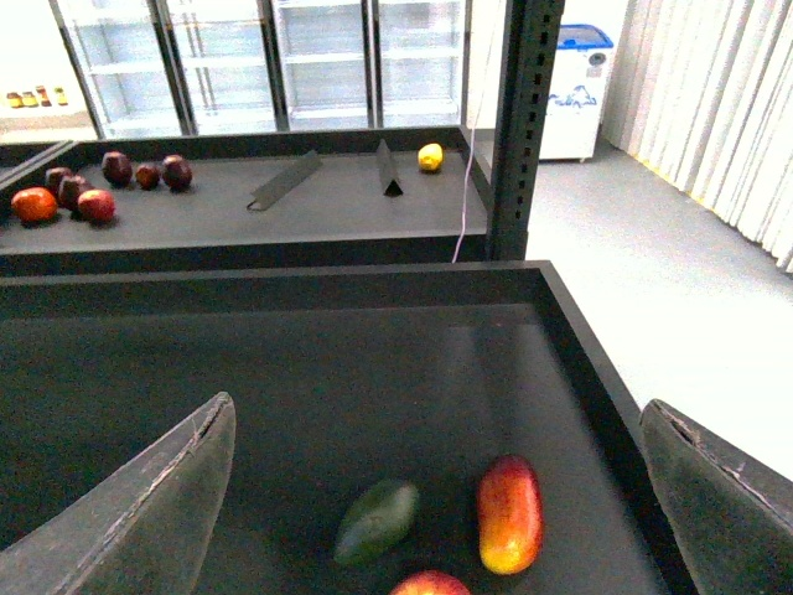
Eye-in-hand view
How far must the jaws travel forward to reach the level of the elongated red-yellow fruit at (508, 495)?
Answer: 24.4 centimetres
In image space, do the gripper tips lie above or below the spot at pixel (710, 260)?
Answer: below
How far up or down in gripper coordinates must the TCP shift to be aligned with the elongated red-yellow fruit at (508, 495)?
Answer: 33.0 centimetres down
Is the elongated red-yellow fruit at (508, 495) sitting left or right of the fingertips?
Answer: right
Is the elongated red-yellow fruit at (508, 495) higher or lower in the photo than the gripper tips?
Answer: lower
